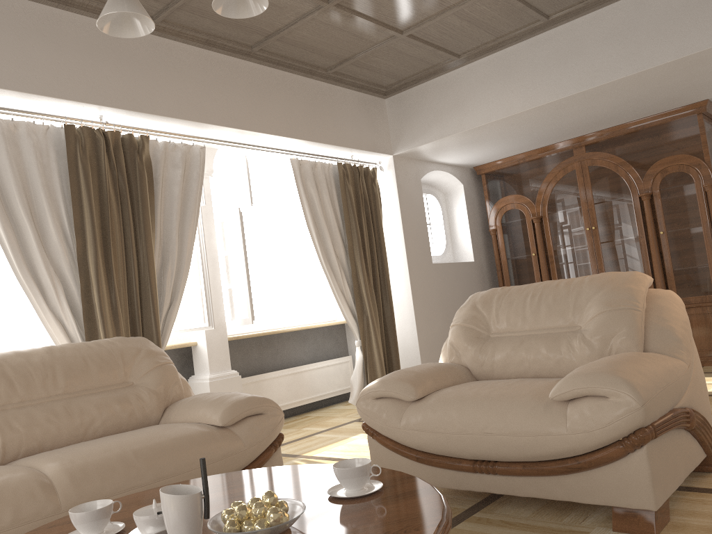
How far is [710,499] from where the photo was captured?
2.31m

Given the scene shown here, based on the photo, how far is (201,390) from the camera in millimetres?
4642

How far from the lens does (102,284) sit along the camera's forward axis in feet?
11.9

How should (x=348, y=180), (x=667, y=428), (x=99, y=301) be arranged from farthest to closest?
(x=348, y=180) → (x=99, y=301) → (x=667, y=428)

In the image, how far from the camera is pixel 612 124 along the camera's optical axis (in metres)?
5.81

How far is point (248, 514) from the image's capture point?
55.0 inches

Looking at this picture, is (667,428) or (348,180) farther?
(348,180)

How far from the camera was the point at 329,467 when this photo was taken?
1.94 metres

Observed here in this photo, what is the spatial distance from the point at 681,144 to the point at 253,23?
154 inches

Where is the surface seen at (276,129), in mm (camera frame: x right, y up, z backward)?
(-619, 1067, -4793)

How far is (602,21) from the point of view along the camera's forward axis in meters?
4.56

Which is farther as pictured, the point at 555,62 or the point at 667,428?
the point at 555,62

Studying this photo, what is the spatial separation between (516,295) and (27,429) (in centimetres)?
229

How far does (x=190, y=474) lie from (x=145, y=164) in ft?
7.48

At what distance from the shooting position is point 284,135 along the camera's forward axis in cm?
484

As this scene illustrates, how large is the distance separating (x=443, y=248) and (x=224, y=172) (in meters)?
2.51

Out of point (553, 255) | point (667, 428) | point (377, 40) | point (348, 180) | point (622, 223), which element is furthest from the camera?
point (553, 255)

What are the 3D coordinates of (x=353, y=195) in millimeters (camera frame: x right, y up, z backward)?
(-22, 641, -5549)

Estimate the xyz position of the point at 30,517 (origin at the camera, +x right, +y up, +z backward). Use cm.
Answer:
(-106, -82, -201)

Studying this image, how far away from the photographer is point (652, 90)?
16.1 feet

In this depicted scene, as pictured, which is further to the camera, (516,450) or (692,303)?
(692,303)

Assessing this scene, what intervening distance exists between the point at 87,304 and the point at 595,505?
2867 millimetres

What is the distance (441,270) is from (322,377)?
1.60 m
